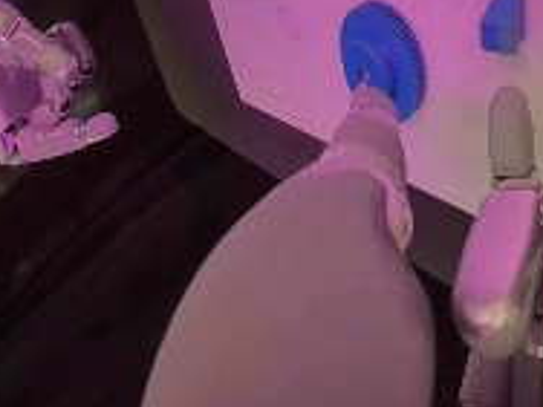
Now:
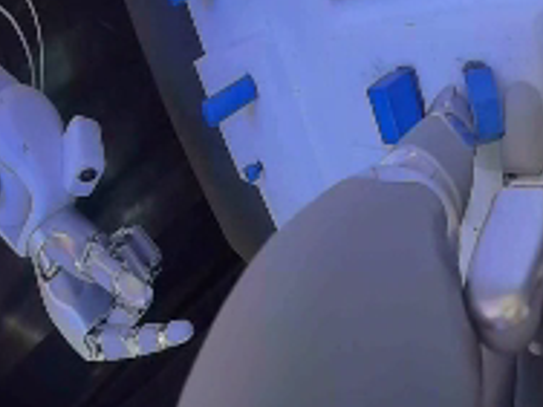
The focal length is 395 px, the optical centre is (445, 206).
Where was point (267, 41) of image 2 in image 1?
out of view
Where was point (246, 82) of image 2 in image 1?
out of view
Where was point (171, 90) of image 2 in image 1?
out of view
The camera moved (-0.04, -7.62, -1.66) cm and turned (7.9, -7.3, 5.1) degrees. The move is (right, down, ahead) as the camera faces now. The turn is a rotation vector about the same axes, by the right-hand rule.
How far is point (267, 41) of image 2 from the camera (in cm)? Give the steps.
In image 1: out of view, so can't triangulate
Depth by eye ≈ 22.5 cm
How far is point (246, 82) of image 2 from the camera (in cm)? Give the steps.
In image 1: out of view, so can't triangulate
Depth by eye ≈ 24.1 cm
